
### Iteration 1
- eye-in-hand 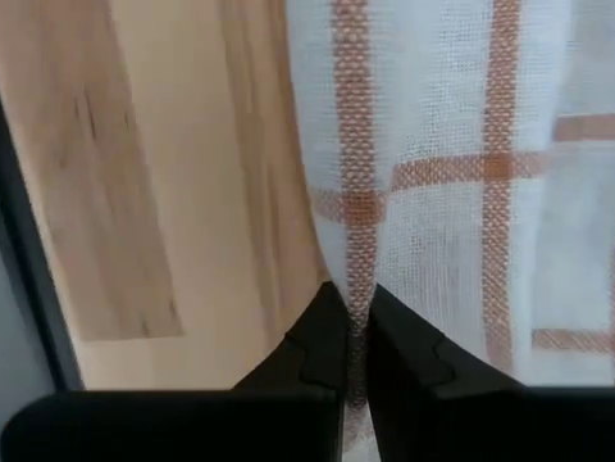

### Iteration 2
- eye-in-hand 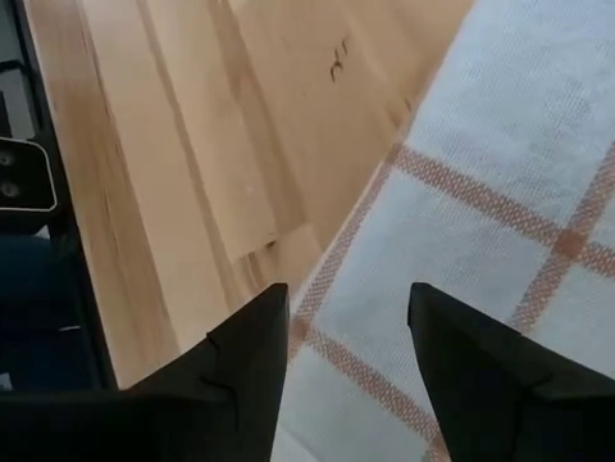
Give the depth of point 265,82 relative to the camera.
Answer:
7.0 inches
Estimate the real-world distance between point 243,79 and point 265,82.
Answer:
0.5 inches
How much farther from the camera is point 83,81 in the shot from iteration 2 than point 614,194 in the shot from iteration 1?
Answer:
4.5 inches
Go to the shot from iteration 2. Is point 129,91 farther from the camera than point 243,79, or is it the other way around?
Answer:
Point 129,91
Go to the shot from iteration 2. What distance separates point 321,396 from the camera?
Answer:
6.4 inches
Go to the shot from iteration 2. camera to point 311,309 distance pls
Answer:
6.5 inches
